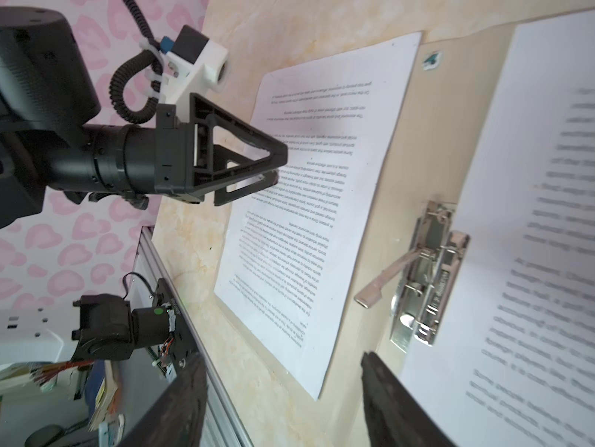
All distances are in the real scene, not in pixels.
The distance of the spot at pixel (32, 273) from the spot at pixel (148, 294) is about 27.4 cm.
The camera sees the spot at pixel (308, 123) at a depth of 26.9 cm.
The spot at pixel (182, 358) sits 39.4 cm from the camera.
Looking through the camera, the spot at pixel (414, 129) is about 19.4 cm away.
Going straight from the spot at pixel (235, 384) to the spot at pixel (414, 129) covers 32.7 cm.
Relative to the camera, the spot at pixel (32, 273) sits at a depth of 53.8 cm.
